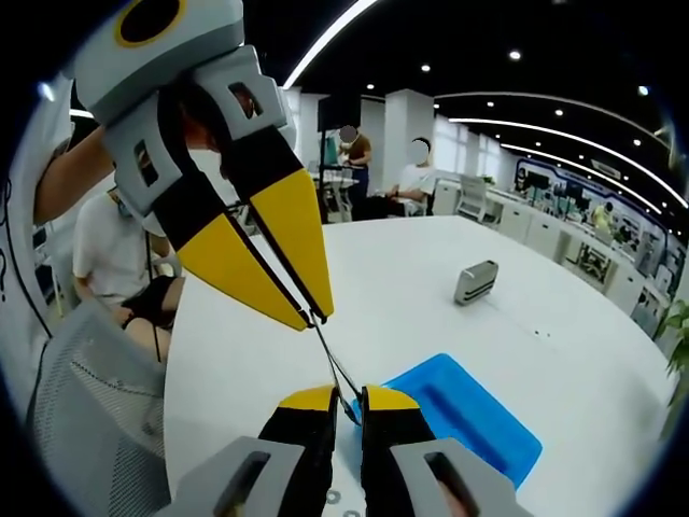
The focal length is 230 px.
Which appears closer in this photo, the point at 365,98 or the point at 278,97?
the point at 278,97

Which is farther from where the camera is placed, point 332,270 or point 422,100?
point 422,100

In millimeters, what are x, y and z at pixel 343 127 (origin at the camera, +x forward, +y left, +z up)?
(1539, 29, 1151)

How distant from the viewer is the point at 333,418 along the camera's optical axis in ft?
0.24

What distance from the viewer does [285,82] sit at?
2.79 metres

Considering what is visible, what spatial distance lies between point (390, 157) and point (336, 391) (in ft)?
12.17

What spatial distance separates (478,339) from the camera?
0.31m

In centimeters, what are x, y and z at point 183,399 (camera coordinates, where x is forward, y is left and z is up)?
(19.5, 20.3, -15.6)

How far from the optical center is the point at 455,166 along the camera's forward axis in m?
4.25

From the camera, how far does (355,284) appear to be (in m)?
0.44

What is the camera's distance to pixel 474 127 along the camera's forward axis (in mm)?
3897

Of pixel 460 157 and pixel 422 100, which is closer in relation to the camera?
pixel 422 100

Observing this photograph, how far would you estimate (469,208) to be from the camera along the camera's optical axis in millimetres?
2324

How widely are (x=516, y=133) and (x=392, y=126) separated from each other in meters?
3.20

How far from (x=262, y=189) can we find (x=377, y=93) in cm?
466.3

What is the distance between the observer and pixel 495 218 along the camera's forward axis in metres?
2.22

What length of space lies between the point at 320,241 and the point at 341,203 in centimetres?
221.8
